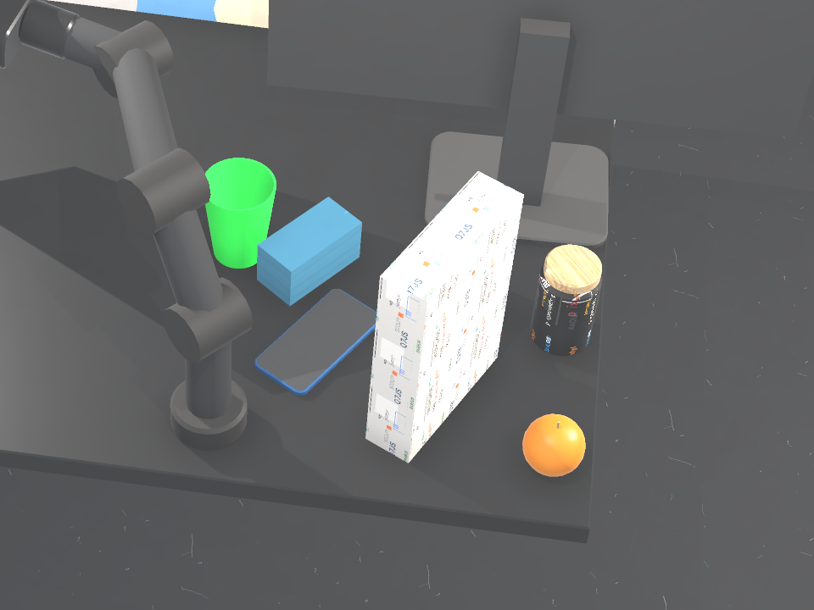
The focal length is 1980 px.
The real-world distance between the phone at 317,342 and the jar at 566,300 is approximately 1 ft.
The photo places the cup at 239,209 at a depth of 7 ft.
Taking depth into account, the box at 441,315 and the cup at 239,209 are 1 ft apart.
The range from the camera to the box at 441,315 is 7 ft.
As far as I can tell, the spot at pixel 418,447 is 7 ft from the camera.
